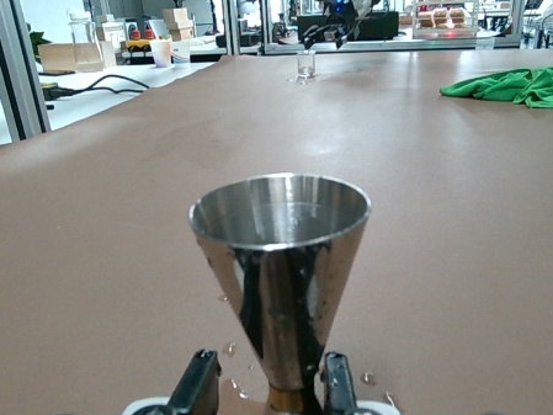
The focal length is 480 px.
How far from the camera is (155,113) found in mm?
866

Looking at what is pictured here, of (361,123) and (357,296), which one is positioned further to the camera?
(361,123)

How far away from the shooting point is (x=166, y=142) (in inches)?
26.38

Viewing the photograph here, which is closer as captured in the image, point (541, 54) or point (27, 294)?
point (27, 294)

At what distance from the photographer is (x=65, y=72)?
5.623 feet

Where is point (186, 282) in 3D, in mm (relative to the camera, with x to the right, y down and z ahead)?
(-60, 50, 320)

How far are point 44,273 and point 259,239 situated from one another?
0.257 metres

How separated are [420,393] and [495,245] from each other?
6.61 inches

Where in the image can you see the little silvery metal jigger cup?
[281, 245]

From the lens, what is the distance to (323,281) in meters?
0.117

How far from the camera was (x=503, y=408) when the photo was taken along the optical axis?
204 mm

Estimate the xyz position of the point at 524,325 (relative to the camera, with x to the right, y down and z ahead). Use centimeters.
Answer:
(13.7, 6.5, 25.5)

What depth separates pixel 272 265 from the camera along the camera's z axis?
0.367 feet

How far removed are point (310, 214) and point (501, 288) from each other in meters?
0.201

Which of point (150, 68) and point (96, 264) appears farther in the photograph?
point (150, 68)

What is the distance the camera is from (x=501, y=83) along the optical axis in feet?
2.679

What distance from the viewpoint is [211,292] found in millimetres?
307

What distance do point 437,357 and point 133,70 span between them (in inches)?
63.13
